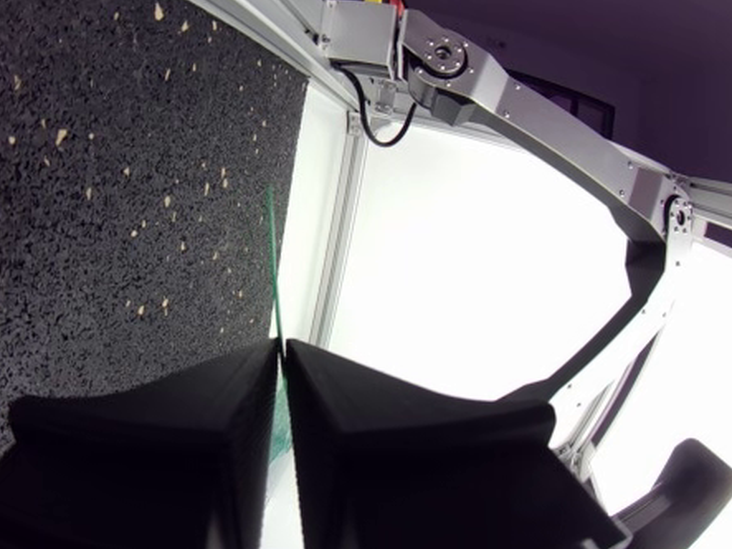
From the lens, the surface at (513, 276) is about 76 cm away.
Between the surface at (379, 268) and the surface at (255, 9), the nearer to the camera turns out to be the surface at (255, 9).
The z-distance from the camera to the surface at (327, 262) is 75 cm.
